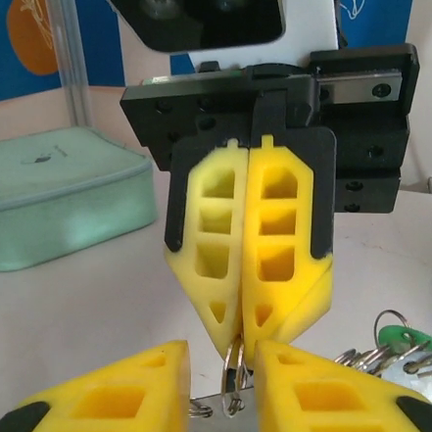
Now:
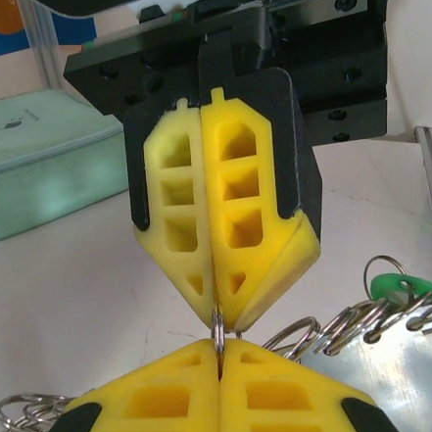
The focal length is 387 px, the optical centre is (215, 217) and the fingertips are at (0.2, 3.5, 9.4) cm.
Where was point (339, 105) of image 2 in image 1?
[357, 177]
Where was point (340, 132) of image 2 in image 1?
[352, 203]
